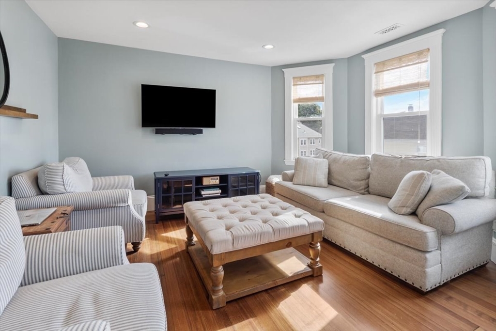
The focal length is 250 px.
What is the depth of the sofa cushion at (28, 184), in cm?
200.0
